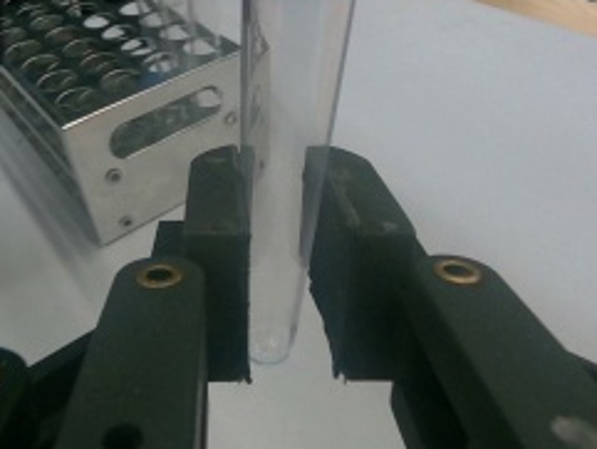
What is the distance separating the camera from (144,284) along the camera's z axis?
7.1 cm

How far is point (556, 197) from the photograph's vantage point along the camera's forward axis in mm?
291

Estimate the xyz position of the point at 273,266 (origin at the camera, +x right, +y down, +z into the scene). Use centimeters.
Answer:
(-0.4, 0.7, 8.8)

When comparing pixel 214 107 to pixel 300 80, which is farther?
pixel 214 107

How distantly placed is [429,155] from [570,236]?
84mm

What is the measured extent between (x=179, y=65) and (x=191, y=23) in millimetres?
25

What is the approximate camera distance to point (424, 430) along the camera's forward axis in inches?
3.04

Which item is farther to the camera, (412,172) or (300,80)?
(412,172)

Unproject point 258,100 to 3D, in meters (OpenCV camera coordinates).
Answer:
(-0.005, -0.015, 0.065)

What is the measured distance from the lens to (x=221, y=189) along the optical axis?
0.086 meters

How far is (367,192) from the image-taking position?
3.49 inches

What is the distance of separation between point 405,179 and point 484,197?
4.1cm

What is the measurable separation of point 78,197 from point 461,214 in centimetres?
19.4

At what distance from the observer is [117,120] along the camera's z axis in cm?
23.5

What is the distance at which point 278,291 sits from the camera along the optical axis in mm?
93

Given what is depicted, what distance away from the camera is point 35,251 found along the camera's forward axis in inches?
10.53

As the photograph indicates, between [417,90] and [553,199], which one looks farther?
[417,90]

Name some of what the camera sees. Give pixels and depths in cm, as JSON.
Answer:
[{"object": "blue-capped tube", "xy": [283, 125], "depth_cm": 6.7}]
